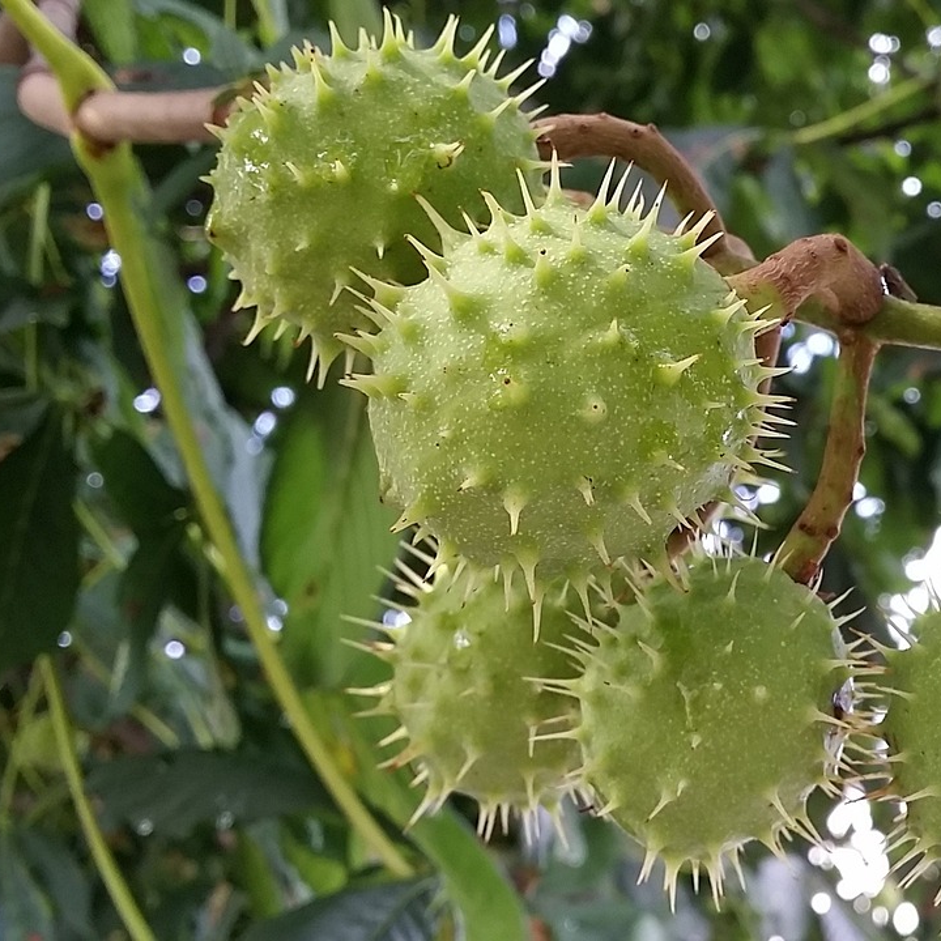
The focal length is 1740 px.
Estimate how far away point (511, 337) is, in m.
0.192
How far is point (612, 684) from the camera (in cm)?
22.8
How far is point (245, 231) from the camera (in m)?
0.225
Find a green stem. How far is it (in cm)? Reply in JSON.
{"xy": [833, 468], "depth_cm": 23.9}
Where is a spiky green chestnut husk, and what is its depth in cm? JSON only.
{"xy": [561, 387], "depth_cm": 19.2}
